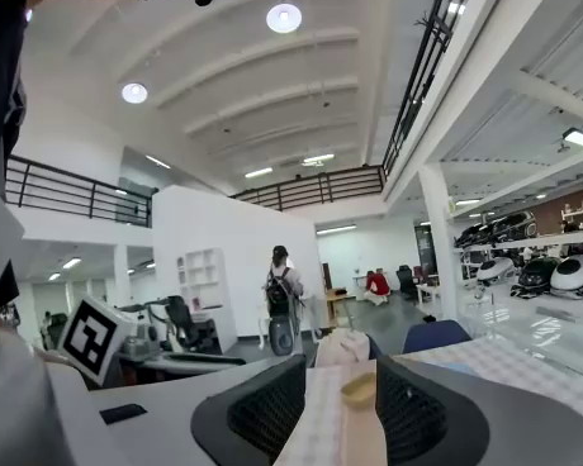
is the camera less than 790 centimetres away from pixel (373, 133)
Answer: yep
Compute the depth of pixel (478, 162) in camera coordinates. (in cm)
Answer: About 232.7 centimetres.
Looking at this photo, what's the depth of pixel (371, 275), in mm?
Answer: It's roughly 4294 millimetres from the lens.
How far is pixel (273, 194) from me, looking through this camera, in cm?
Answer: Maybe 554.6 centimetres.
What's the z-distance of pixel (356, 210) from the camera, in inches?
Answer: Roughly 186.5 inches from the viewpoint.
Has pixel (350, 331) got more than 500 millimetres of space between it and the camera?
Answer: yep
